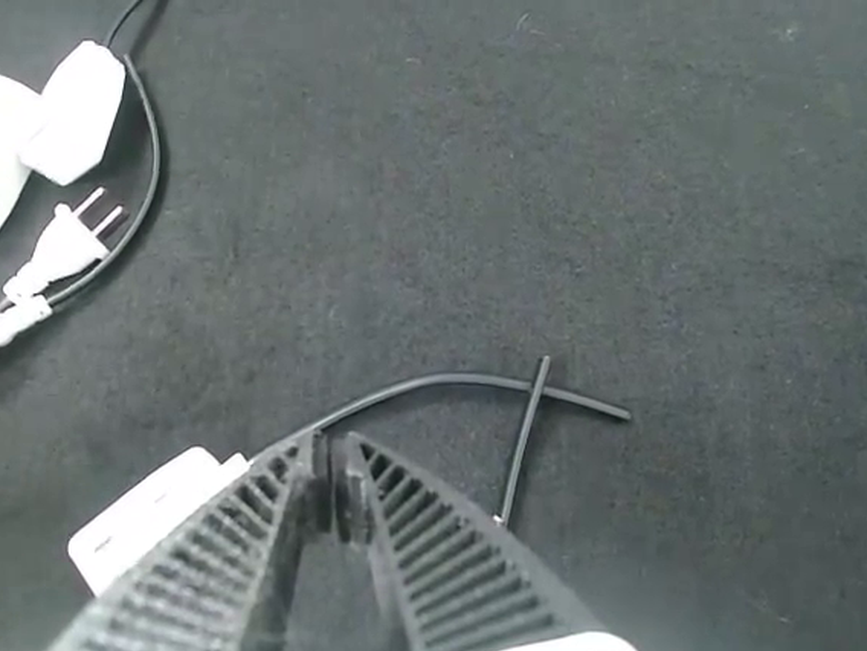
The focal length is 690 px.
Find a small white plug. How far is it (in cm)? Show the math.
Location: (67, 248)
Endpoints: (42, 234), (88, 265)
Apparent size = sqrt((88 - 42)^2 + (265 - 234)^2) = 55 px
Physical size ≈ 2.0 cm
Depth = focal length * physical size / apparent size = 690 * 2.0 / 55 = 25.1 cm
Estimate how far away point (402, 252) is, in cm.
24.7
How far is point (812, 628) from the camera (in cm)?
19.3
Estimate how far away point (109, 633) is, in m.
0.088
